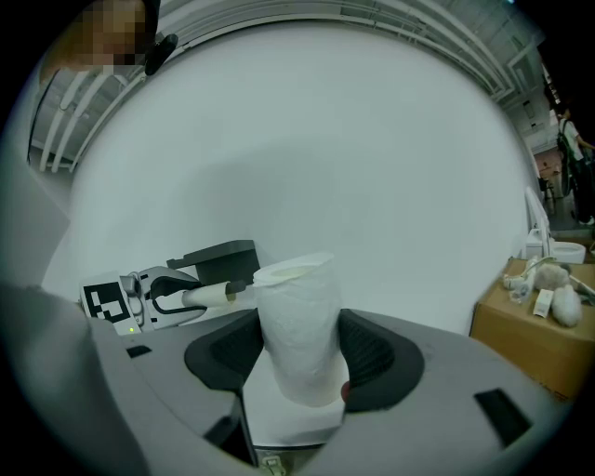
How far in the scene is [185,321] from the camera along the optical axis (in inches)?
7.08

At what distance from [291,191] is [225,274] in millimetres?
248

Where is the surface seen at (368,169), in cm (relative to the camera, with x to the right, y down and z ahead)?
(17.3, -17.3, 31.4)

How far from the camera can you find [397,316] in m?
0.31

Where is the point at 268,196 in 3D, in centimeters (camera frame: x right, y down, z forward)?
(-7.3, -9.4, 30.9)

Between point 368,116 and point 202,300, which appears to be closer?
point 202,300

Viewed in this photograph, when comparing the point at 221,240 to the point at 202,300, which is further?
the point at 221,240

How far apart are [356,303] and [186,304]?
37.2 cm

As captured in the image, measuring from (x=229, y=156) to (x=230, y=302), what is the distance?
1.127 feet

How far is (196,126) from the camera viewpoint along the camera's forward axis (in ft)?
1.03

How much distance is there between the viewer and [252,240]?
30.5 centimetres

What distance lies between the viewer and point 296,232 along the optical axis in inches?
12.15

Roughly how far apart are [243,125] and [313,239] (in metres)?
0.37

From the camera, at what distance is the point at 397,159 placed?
316 mm

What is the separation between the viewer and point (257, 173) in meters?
0.31

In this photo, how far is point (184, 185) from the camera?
1.014 feet

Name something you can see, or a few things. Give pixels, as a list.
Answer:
- holder [221,260]
